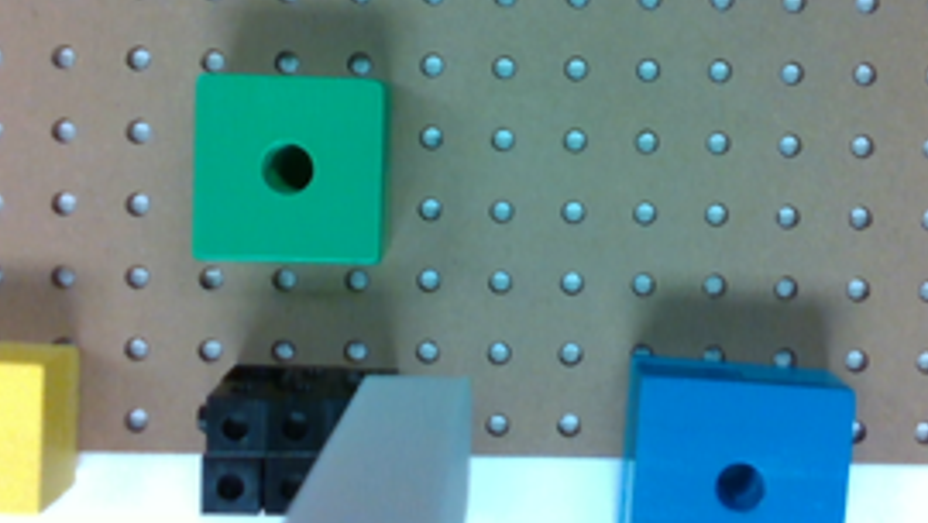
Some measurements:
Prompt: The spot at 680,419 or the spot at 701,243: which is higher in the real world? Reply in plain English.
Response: It's the spot at 680,419.

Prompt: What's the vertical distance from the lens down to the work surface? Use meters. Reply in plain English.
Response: It's 0.373 meters up.

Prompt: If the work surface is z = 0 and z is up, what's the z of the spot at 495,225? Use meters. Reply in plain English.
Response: It's 0.000 meters up.

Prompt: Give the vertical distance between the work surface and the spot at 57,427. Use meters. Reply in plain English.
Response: It's 0.017 meters up.

